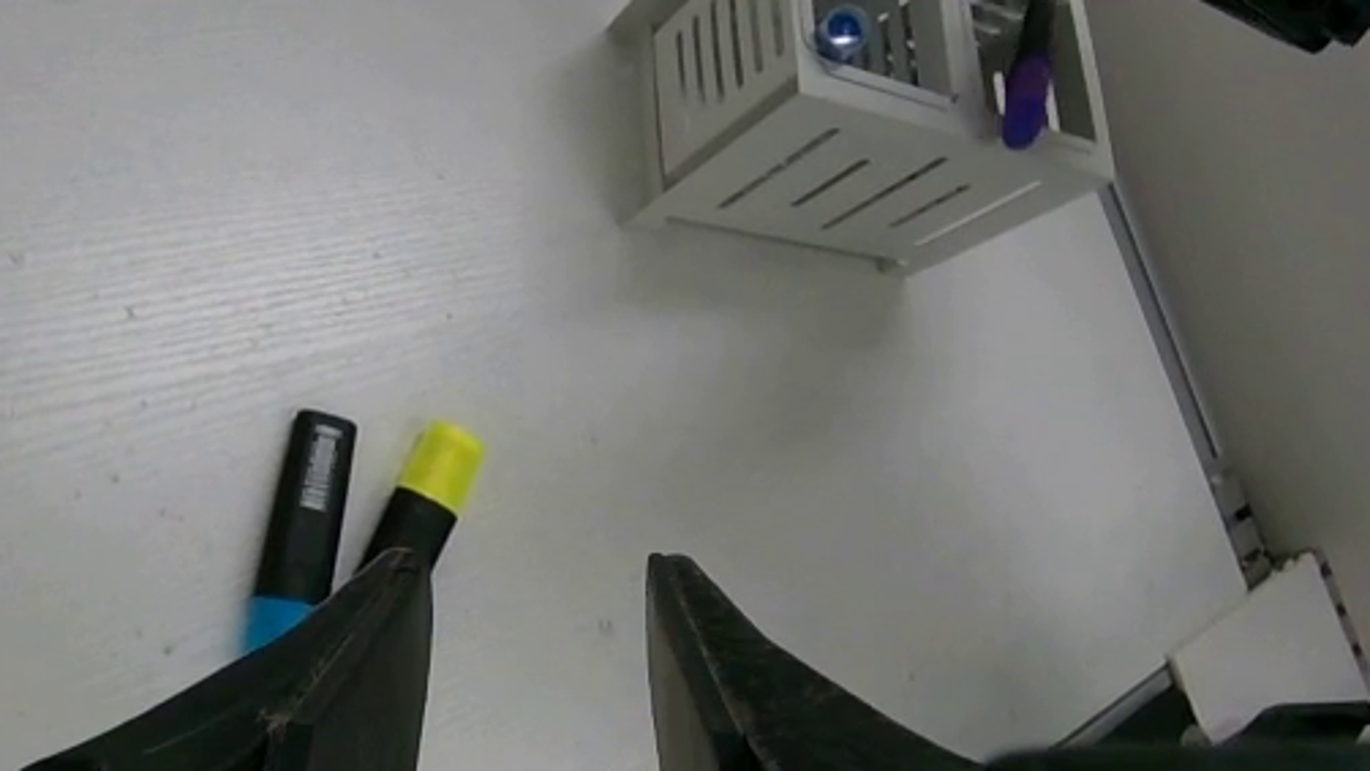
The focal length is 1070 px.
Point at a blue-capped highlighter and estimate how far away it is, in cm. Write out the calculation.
Pixel: (292, 578)
Edges: (269, 529), (338, 546)
Apparent size = √((338 − 269)² + (546 − 529)²) = 71 px
Physical size ≈ 2.5 cm
Depth = focal length × physical size / apparent size = 1070 × 2.5 / 71 = 37.7 cm
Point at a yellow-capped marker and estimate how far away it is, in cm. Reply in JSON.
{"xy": [426, 502], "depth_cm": 41.1}
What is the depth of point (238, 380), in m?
0.401
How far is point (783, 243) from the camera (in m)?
0.553
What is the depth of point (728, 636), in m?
0.108
